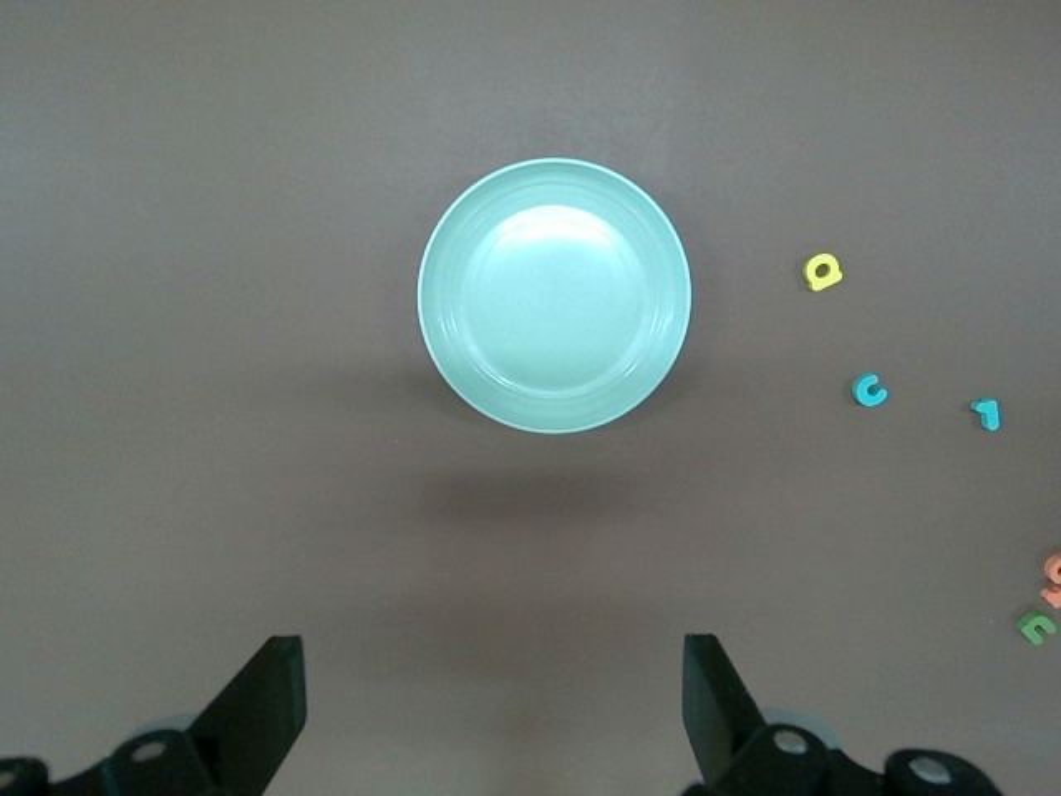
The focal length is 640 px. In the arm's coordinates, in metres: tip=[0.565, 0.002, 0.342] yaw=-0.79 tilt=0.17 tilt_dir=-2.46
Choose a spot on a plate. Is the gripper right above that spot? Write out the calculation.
Plate: pixel (554, 294)
Spot straight below the gripper: (529, 371)
Error right in the picture: about 0.021 m
Error up in the picture: about 0.058 m
Picture right, in the arm's axes = (cos(yaw), sin(yaw)) = (cos(-0.79), sin(-0.79)) = (0.704, -0.710)
Picture up, in the arm's axes = (-sin(yaw), cos(yaw)) = (0.710, 0.704)
Move = error right * picture right + error up * picture up = 0.021 * (0.704, -0.710) + 0.058 * (0.710, 0.704) = (0.056, 0.026) m
New position = tip + move = (0.565, 0.002) + (0.056, 0.026) = (0.621, 0.028) m
Length of the move = sqrt(0.056^2 + 0.026^2) = 0.062 m
Lined up (within 0.02 m)? 0.062 >= 0.02, so no
